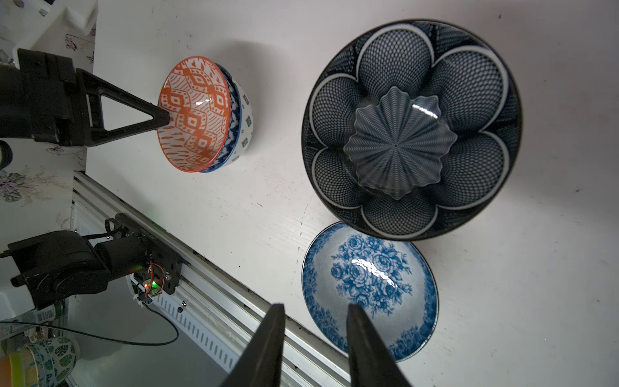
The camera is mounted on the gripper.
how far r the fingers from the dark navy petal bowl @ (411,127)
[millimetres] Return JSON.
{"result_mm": 135}
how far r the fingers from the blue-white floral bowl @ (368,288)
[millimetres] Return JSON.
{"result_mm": 155}
